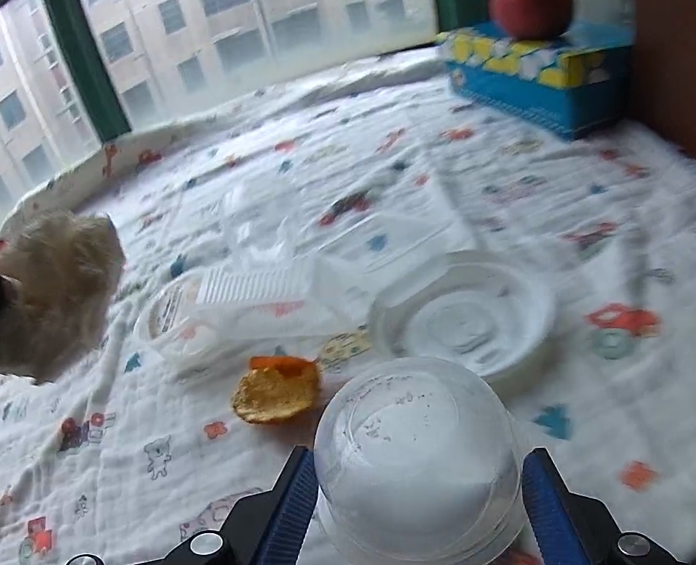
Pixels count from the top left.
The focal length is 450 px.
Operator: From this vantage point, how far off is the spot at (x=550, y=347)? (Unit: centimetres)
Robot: 20
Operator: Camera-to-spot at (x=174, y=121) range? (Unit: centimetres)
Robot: 64
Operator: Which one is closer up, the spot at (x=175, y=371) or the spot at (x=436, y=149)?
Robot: spot at (x=175, y=371)
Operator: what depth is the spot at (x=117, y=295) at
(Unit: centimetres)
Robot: 38
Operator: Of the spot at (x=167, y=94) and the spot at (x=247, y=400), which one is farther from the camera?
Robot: spot at (x=167, y=94)
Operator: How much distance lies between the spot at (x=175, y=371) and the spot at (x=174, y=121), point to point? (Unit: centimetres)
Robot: 51
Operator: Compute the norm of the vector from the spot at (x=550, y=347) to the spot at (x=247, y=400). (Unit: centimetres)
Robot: 16
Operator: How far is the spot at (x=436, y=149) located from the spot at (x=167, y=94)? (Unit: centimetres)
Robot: 49
